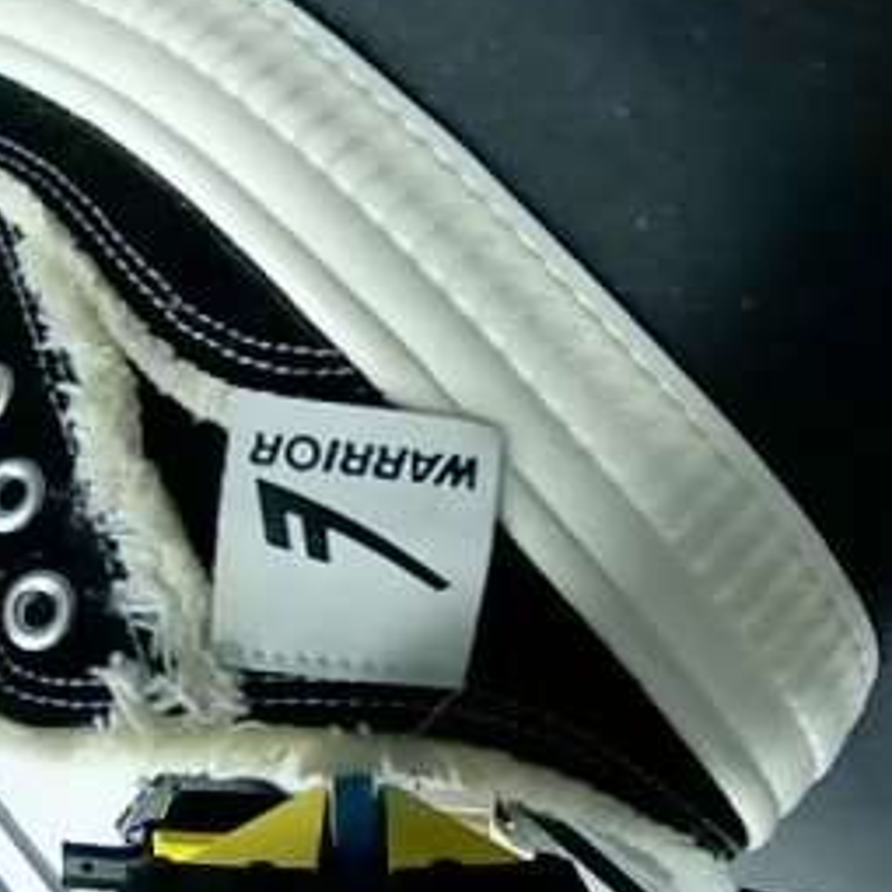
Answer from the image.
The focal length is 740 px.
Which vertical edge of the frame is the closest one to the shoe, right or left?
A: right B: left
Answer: B: left
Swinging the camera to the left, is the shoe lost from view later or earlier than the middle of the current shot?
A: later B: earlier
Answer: A: later
